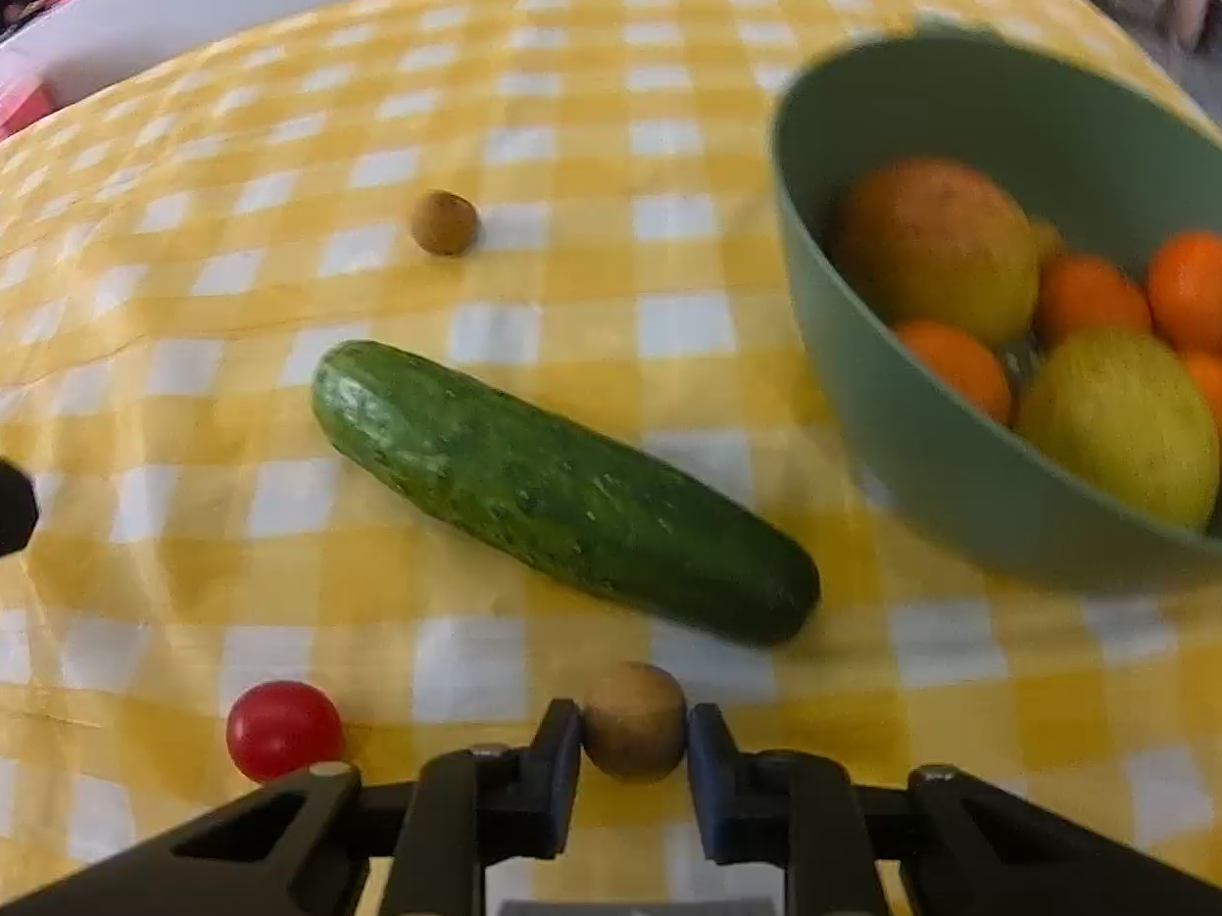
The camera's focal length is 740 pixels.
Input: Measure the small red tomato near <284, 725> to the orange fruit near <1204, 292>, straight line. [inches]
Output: 11.5 in
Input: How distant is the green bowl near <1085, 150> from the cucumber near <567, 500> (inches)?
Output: 8.9 in
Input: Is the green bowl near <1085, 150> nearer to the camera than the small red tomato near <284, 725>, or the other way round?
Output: the small red tomato
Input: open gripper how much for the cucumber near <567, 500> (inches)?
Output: 1.4 in
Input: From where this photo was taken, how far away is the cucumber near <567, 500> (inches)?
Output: 6.4 in
